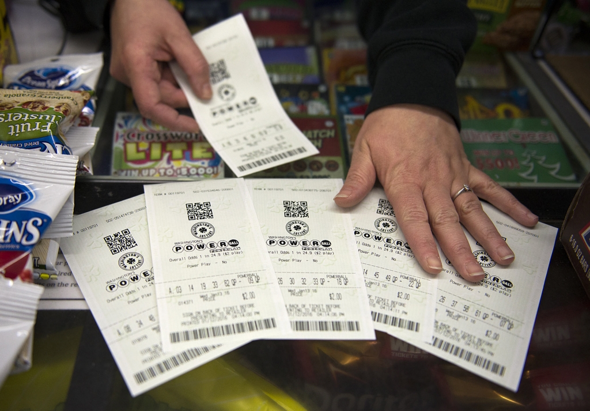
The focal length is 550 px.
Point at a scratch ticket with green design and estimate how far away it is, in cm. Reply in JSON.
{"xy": [517, 151], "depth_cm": 52.0}
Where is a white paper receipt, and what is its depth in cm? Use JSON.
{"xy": [127, 294], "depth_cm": 37.2}
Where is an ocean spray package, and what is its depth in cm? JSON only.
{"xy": [59, 77], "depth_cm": 50.0}
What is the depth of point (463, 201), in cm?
42.9
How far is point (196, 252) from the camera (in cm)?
39.4
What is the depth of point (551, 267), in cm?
40.5
